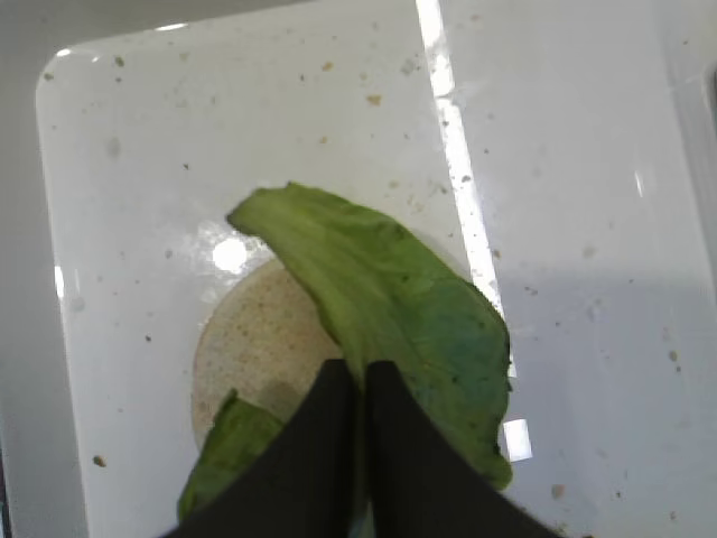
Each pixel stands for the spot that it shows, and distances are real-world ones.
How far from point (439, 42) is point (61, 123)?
0.131 m

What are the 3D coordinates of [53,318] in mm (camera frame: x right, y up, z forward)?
(-102, -22, 183)

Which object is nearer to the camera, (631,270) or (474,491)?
(474,491)

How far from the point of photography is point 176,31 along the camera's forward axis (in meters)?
0.187

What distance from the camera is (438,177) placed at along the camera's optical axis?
0.590 feet

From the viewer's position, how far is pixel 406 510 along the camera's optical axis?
66 mm

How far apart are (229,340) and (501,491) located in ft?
0.319

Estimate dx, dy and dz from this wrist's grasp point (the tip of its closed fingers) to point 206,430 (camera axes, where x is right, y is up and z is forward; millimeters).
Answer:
(-47, -22, 49)

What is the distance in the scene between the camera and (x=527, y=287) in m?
0.176

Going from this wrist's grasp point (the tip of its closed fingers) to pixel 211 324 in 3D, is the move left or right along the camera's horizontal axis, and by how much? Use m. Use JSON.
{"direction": "left", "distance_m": 0.047}

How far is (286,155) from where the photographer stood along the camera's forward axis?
0.183 meters

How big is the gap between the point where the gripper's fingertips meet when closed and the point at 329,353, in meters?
0.046

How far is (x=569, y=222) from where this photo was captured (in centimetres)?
17.7

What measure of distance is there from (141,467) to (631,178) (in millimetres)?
184

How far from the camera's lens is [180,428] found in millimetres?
179

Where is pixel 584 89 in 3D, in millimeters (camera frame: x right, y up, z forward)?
(72, 53, 179)

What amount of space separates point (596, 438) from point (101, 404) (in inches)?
6.28

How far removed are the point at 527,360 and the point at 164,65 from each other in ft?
0.509

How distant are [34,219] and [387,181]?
0.388 ft

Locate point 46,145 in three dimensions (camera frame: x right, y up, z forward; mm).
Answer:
(-107, 36, 188)

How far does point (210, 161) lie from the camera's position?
0.604ft

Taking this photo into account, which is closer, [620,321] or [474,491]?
[474,491]

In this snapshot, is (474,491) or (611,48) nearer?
(474,491)

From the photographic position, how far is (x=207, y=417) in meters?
0.168

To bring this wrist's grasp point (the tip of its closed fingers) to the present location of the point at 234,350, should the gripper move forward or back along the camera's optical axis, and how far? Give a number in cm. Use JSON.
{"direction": "forward", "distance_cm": 4.9}
